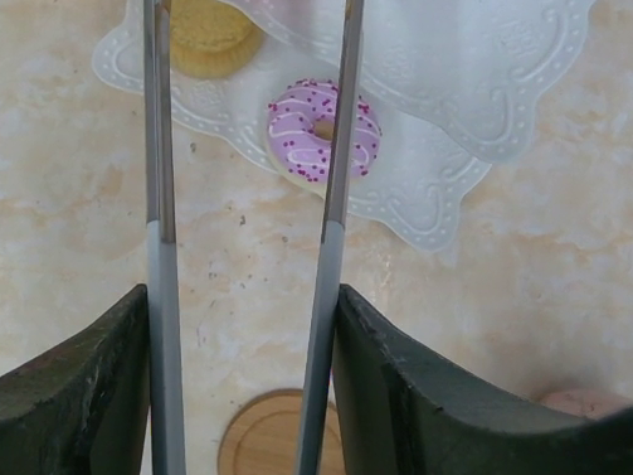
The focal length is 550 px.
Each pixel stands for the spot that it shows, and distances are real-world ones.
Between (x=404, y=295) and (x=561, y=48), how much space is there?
183 mm

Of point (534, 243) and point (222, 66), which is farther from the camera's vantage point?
point (534, 243)

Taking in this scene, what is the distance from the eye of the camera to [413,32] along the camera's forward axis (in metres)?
0.213

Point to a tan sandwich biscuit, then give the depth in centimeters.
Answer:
(205, 32), 30.7 centimeters

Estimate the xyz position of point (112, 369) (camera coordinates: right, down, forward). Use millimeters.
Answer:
(-35, 22, 90)

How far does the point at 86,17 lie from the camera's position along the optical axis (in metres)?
0.339

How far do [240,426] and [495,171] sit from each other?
0.752ft

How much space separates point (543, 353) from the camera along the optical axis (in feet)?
1.198

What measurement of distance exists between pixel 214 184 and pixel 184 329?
0.310 feet

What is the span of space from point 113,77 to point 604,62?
31.7 centimetres

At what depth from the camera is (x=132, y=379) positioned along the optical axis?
0.104 metres

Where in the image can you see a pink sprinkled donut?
(321, 130)

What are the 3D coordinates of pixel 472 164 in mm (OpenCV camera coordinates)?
(95, -45, 345)

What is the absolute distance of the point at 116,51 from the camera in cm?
32.1

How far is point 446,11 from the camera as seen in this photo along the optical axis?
21.6cm

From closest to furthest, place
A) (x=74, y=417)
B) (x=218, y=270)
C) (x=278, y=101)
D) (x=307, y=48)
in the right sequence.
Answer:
(x=74, y=417) < (x=307, y=48) < (x=278, y=101) < (x=218, y=270)

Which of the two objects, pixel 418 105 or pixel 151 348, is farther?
pixel 418 105

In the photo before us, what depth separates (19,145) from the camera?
33.4 centimetres

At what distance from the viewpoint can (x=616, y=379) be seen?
1.212 ft
